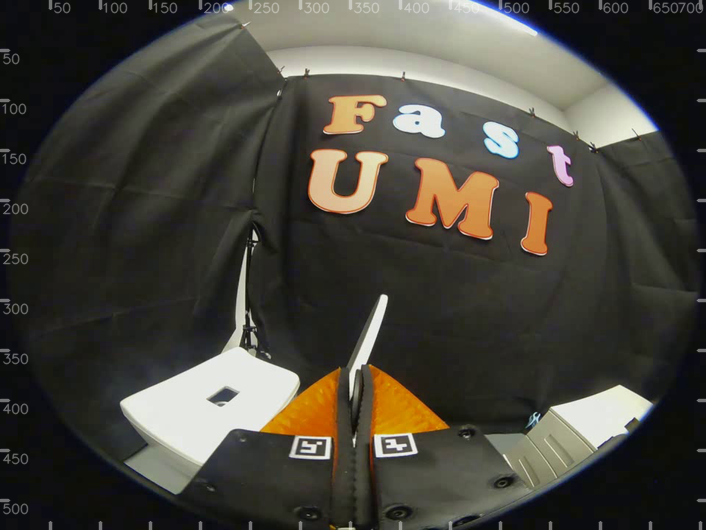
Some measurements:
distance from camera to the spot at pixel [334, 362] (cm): 120.9
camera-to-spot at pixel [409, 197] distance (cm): 101.0
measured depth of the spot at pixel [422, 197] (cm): 99.7
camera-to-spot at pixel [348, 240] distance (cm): 108.9
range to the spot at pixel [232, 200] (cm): 98.9
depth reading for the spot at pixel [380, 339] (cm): 110.5
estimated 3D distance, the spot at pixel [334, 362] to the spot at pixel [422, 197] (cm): 105.1
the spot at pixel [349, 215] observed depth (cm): 107.7
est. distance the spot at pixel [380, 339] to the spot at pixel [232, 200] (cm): 103.3
